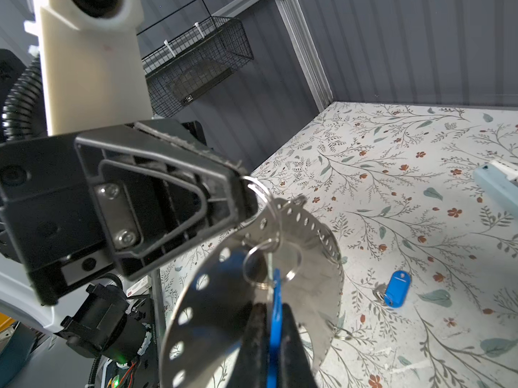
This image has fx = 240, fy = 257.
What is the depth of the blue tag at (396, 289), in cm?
29.7
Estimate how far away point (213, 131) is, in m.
0.732
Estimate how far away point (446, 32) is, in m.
0.470
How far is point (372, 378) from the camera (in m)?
0.263
